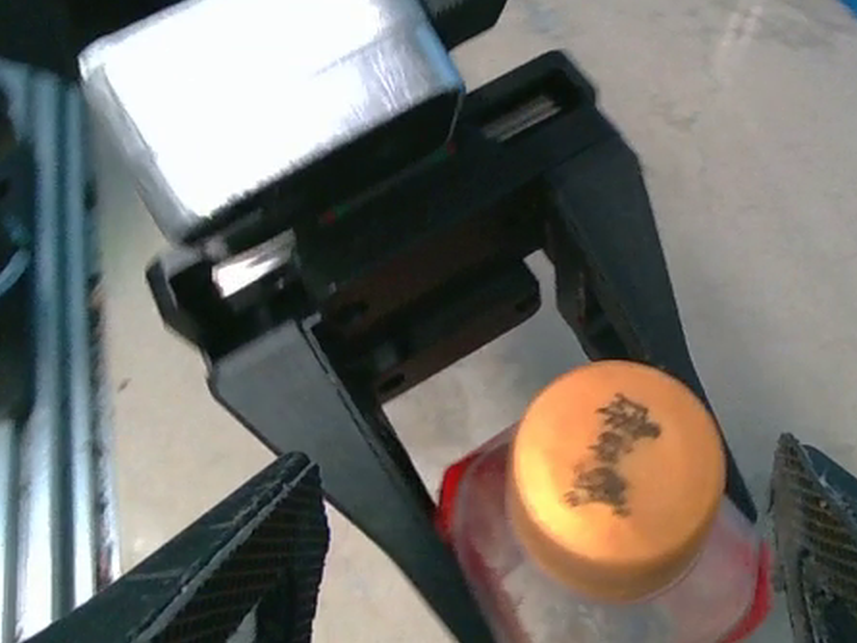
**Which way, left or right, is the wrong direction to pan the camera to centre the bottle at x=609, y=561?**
left

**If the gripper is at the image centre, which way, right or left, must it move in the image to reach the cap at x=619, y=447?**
right

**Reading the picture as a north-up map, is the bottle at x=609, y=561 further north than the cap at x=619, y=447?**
no

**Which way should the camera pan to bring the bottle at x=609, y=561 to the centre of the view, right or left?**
right

